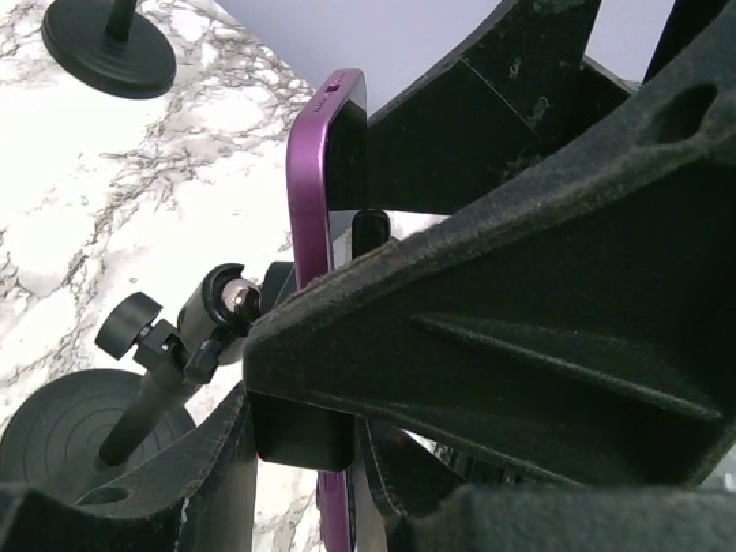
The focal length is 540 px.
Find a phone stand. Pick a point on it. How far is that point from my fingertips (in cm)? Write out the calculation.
Where the fingertips would meet: at (307, 394), depth ≈ 14.9 cm
Phone stand: at (104, 44), depth ≈ 45.7 cm
Forward = object depth - fingertip depth = 45.7 - 14.9 = 30.8 cm
Right of the fingertips ≈ -19.0 cm
Down from the fingertips ≈ -26.3 cm
Distance = √(forward² + right² + down²) = √(30.8² + (-19.0)² + (-26.3)²) = 44.7 cm
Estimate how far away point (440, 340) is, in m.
0.09
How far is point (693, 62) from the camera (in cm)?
6.6
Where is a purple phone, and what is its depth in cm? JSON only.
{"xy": [325, 166], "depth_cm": 10.3}
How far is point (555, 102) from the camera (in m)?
0.15
